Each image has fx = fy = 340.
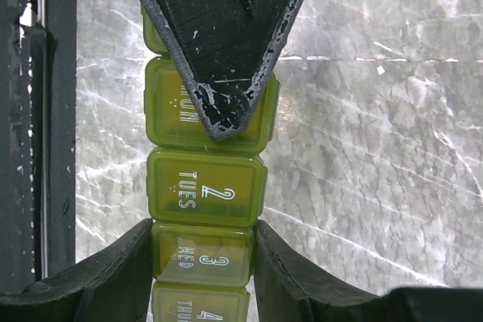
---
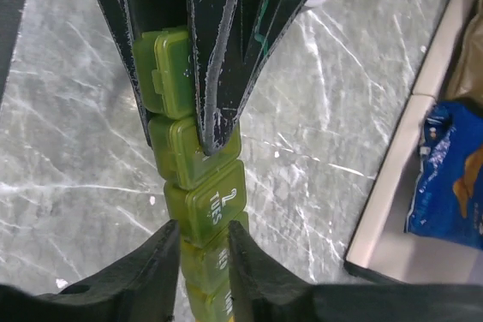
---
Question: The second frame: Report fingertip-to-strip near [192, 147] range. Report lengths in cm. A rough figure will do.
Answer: 4

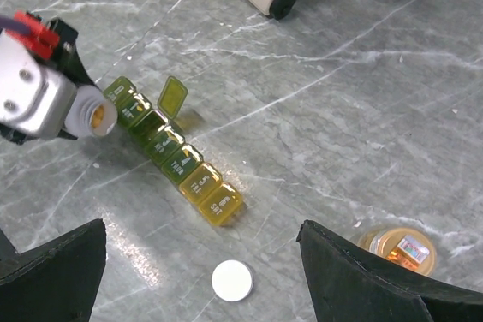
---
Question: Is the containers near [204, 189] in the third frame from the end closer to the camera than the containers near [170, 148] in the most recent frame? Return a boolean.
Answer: true

